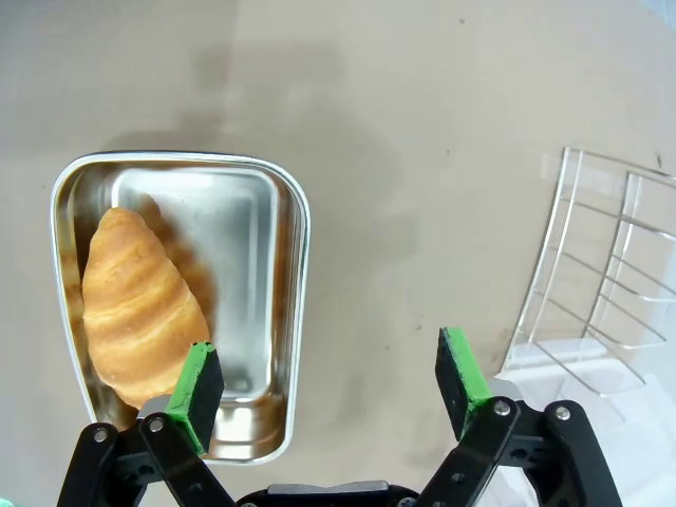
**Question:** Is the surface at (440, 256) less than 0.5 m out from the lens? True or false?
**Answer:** True

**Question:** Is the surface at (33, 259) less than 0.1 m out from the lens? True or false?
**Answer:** False

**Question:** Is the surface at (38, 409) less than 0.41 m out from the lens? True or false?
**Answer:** True

